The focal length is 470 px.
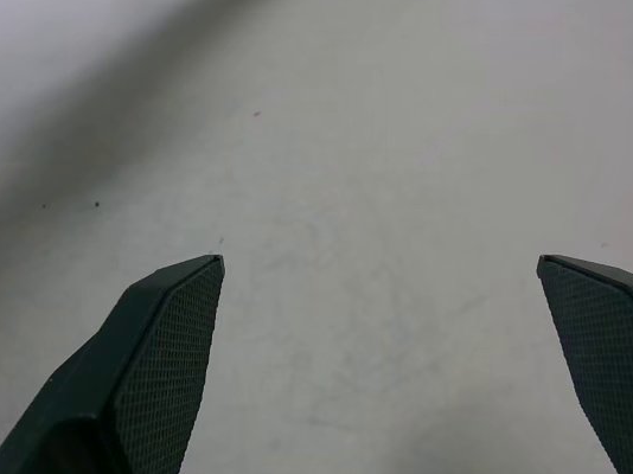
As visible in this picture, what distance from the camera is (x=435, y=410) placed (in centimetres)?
13.5

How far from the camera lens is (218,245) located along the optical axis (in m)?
0.19

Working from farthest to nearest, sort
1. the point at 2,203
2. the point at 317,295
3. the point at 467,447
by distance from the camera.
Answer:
the point at 2,203 > the point at 317,295 > the point at 467,447

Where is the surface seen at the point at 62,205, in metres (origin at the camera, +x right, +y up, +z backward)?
(-0.121, 0.015, -0.224)

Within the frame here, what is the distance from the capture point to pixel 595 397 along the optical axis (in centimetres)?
8.1

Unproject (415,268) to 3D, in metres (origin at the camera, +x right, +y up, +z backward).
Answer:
(0.036, -0.011, -0.167)

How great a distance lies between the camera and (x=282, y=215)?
195 mm

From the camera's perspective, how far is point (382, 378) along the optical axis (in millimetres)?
146

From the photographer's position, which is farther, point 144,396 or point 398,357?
point 398,357

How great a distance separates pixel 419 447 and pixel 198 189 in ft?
0.47

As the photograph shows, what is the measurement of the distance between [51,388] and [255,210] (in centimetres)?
14.2

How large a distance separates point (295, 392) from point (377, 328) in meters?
0.03

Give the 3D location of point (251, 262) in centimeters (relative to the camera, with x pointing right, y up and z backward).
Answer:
(-2.5, -1.0, -18.3)

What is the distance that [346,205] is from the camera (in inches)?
7.53

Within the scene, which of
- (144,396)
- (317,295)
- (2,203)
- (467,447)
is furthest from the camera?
(2,203)

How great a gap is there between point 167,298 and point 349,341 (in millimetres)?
92

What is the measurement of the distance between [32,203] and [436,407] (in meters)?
0.21

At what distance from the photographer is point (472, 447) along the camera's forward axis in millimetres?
124

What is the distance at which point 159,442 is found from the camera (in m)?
0.07

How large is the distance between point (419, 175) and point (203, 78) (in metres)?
0.15

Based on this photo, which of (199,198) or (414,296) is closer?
(414,296)

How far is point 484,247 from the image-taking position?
0.17 m

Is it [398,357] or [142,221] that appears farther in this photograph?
[142,221]
